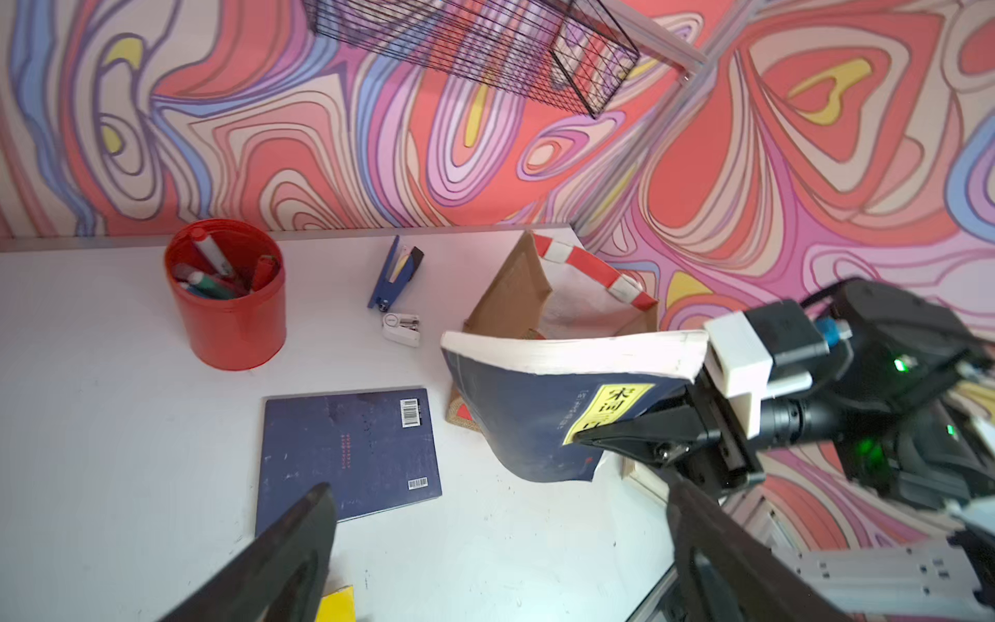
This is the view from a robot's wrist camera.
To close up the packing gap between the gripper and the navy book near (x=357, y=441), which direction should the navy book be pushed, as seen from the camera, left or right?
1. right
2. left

1

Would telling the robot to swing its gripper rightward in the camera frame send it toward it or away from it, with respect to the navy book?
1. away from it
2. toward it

1

